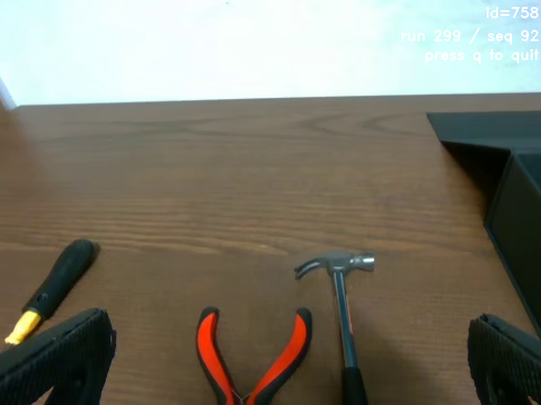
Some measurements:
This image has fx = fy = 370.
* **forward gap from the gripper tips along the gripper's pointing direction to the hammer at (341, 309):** 13.9 centimeters
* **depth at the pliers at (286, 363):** 23.7 centimeters
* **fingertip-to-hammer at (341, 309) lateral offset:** right by 3.7 centimeters
